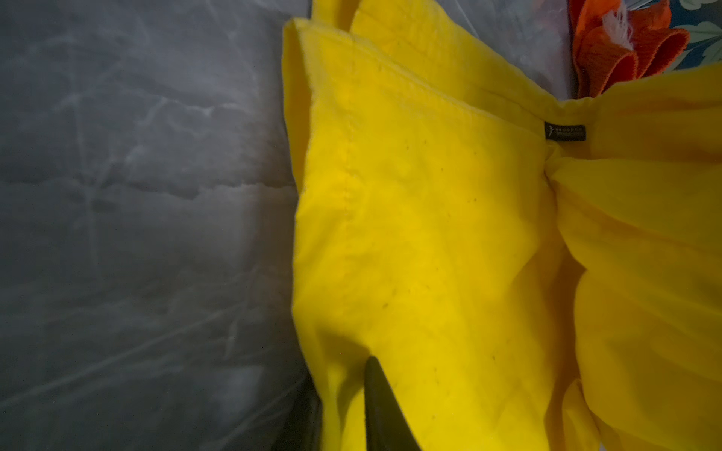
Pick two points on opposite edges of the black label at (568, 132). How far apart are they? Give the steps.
Real size ~ 3.1 cm
Opposite edges: (545, 131), (585, 134)
Size in pixels = sqrt((585 - 545)**2 + (134 - 131)**2) = 40 px
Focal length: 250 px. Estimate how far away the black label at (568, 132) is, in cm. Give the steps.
Distance = focal length * real size / size in pixels = 250 * 3.1 / 40 = 19.4 cm
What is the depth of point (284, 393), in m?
0.09
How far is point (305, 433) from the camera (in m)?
0.07
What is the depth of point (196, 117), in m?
0.08
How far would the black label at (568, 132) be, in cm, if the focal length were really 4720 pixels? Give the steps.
Distance = focal length * real size / size in pixels = 4720 * 3.1 / 40 = 365.8 cm
